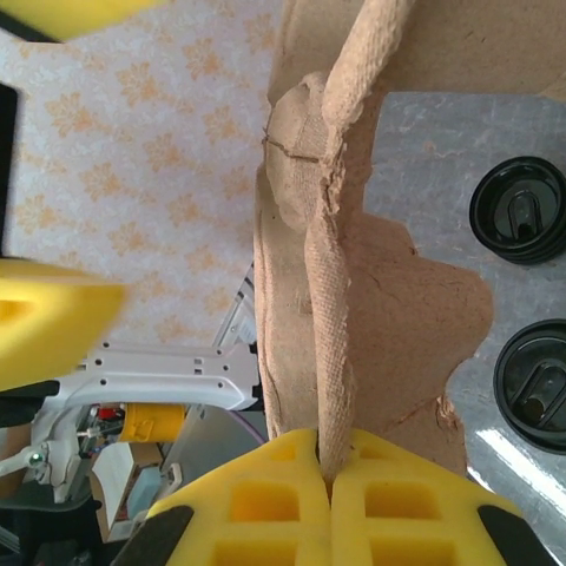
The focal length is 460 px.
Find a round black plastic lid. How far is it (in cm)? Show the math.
Location: (525, 206)
Edges: (487, 173), (563, 249)
Apparent span = √((563 - 487)² + (249 - 173)²) = 107 px
Real span ≈ 9.7 cm
Depth = focal length × real span / apparent span = 460 × 9.7 / 107 = 41.7 cm
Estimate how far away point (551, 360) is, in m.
0.302
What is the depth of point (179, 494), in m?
0.066
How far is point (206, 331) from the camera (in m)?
0.853
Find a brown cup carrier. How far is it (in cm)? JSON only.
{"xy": [331, 252], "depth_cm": 7.4}
